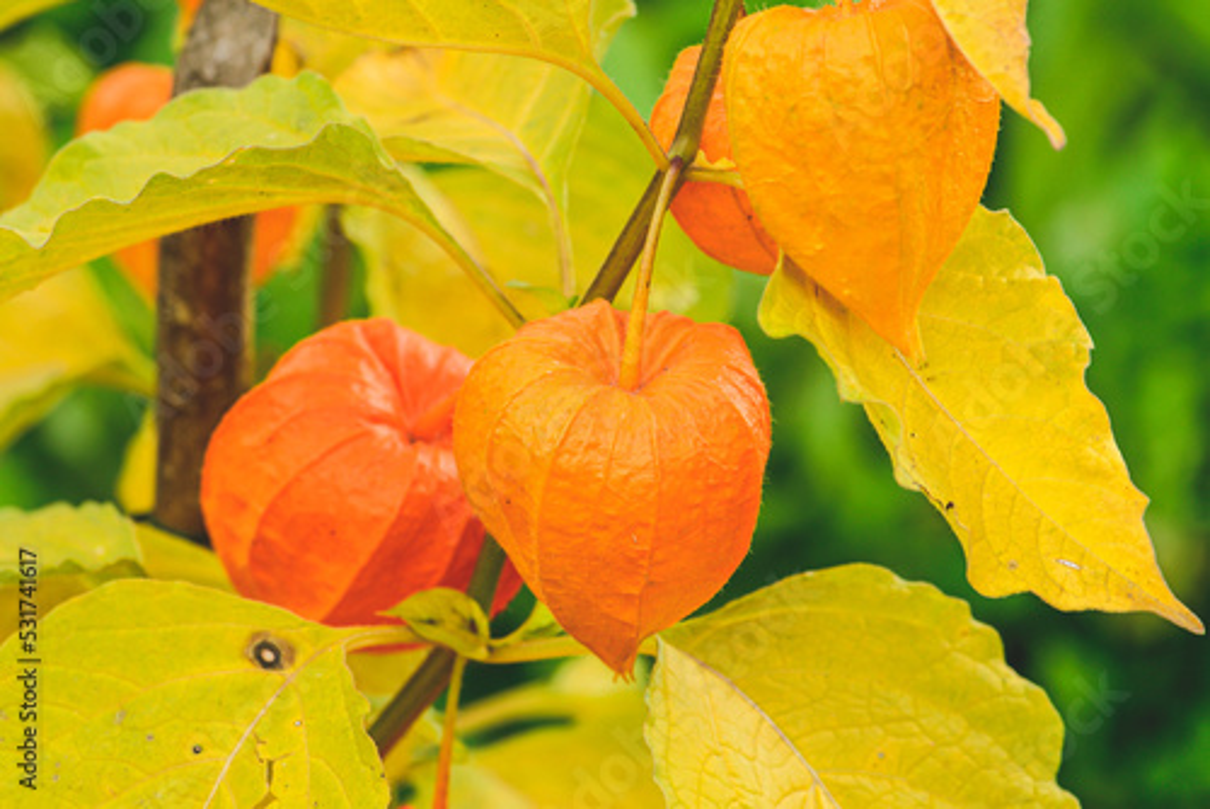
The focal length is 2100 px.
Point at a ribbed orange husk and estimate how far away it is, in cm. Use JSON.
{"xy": [615, 466], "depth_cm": 29.1}
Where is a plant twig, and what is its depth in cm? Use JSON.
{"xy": [644, 284], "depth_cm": 31.2}
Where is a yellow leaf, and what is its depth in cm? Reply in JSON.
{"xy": [998, 422], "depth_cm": 31.4}
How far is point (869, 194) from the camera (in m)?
0.290
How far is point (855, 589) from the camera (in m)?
0.369
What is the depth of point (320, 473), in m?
0.357
